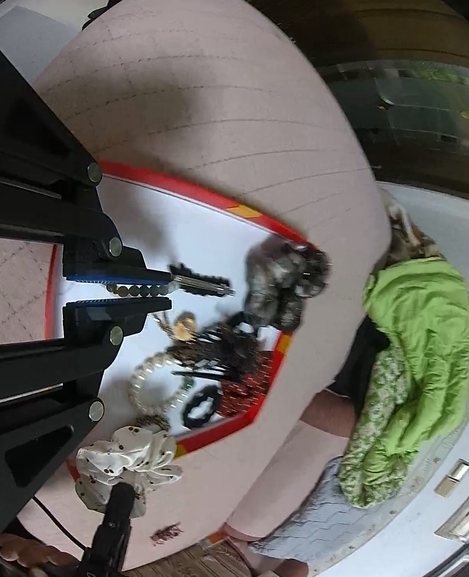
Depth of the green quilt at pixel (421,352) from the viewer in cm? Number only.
49.0
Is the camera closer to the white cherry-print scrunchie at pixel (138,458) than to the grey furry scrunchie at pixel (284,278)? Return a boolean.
True
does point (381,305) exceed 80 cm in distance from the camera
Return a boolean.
False
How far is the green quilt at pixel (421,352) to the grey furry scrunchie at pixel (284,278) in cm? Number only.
56.4
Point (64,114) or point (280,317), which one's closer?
point (64,114)
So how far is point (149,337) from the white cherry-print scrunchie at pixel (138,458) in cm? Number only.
10.2
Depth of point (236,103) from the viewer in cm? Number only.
16.8
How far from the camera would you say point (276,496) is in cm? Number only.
59.3
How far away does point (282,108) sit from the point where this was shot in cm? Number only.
20.5
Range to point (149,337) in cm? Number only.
17.9
